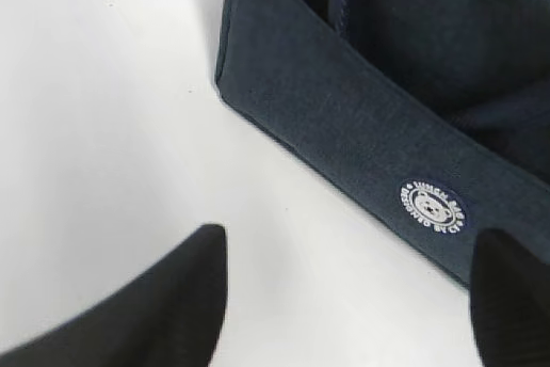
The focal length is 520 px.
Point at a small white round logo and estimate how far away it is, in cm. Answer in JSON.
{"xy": [430, 204], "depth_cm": 26.3}
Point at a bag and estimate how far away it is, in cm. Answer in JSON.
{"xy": [458, 41], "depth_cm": 20.5}
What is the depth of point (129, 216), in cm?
30.8
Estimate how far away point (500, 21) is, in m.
0.187
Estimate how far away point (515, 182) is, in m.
0.218
